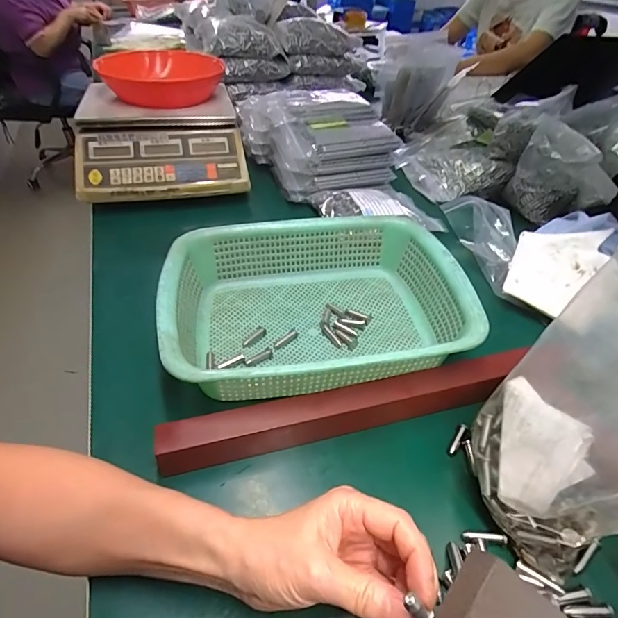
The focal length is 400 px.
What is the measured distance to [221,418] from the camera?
0.325 metres

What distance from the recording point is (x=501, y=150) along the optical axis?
2.289 ft

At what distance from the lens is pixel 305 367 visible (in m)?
0.320

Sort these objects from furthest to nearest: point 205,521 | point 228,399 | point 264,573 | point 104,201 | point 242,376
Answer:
point 104,201 > point 228,399 > point 242,376 > point 205,521 > point 264,573

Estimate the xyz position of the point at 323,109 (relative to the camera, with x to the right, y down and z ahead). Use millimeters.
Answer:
(24, -325, 649)

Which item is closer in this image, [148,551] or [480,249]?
[148,551]

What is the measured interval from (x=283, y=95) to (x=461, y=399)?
56.8 cm

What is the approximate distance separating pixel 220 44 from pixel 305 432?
0.827 m

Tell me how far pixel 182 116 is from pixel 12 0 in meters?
1.285

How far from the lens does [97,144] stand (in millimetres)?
590

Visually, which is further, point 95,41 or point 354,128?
point 95,41

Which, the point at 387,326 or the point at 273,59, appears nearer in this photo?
the point at 387,326

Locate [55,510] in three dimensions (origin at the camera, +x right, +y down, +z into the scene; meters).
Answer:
(-0.160, 0.127, 0.251)

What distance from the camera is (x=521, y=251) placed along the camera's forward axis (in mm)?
485

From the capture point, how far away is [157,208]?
62.1 cm

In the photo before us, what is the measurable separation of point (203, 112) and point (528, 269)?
53.7cm

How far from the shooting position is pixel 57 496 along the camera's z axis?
0.255 meters

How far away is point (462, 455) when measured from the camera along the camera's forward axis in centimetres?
35.3

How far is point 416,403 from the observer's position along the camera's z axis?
36.0 centimetres

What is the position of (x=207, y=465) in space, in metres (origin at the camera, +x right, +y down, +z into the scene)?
(-0.084, 0.129, 0.329)

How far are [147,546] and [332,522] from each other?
117mm

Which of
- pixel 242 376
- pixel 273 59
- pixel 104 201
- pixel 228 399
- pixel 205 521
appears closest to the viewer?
pixel 205 521

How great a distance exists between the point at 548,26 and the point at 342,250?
3.788 ft
